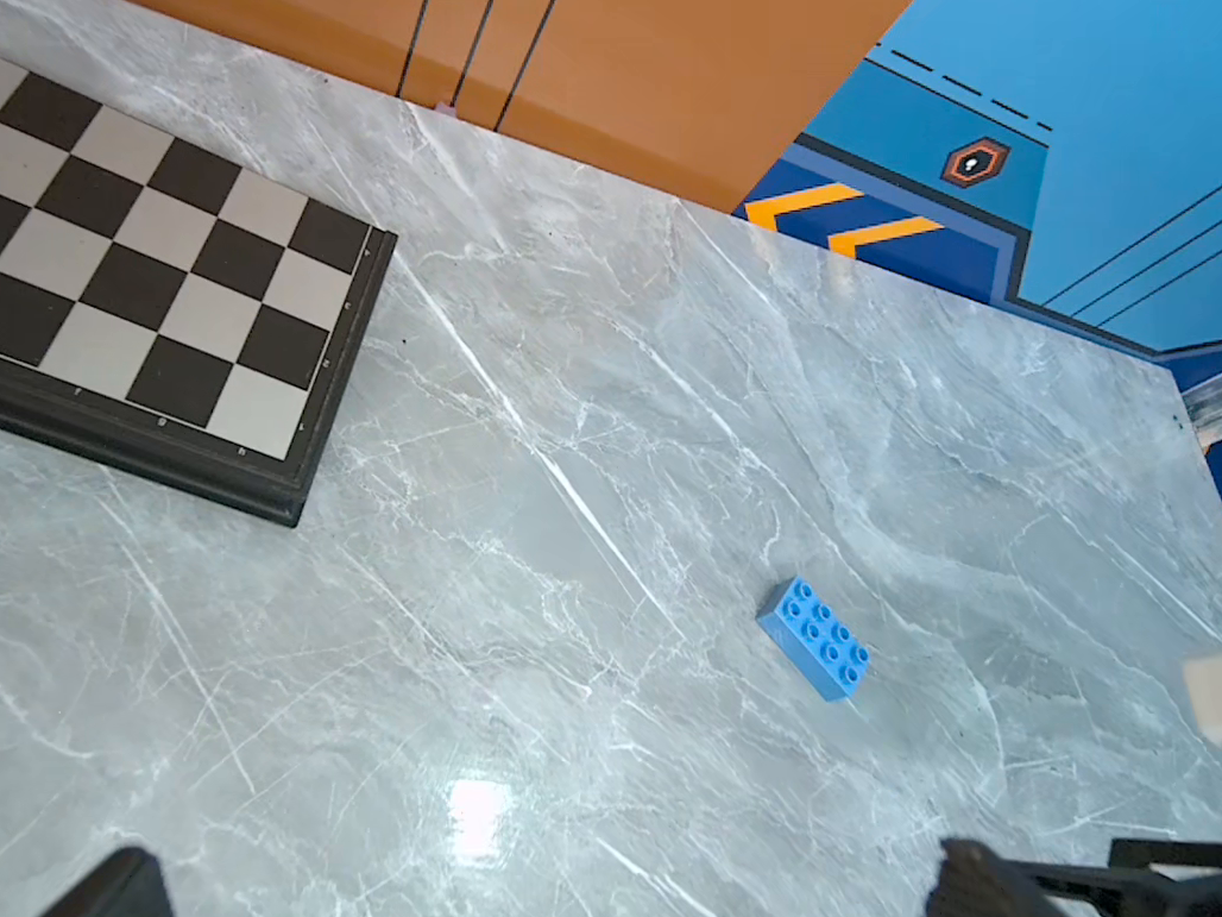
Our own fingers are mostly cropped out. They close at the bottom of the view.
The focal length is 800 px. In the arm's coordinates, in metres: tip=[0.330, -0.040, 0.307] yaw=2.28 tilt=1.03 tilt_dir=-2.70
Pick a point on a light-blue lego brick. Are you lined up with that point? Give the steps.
Light-blue lego brick: at (805, 628)
Spot straight below the gripper: (267, 905)
Offset right in the picture ≈ 0.281 m
Offset up in the picture ≈ 0.133 m
Picture right, in the arm's axes = (cos(yaw), sin(yaw)) = (cos(2.28), sin(2.28)) = (-0.651, 0.759)
Picture up, in the arm's axes = (-sin(yaw), cos(yaw)) = (-0.759, -0.651)
Move = offset right × picture right + offset up × picture up = 0.281 × (-0.651, 0.759) + 0.133 × (-0.759, -0.651) = (-0.284, 0.127) m
Target = tip + move = (0.330, -0.040) + (-0.284, 0.127) = (0.046, 0.087) m
Distance to move = √((-0.284)² + 0.127²) = 0.311 m
Lined up (within 0.02 m)? 0.311 ≥ 0.02, so no
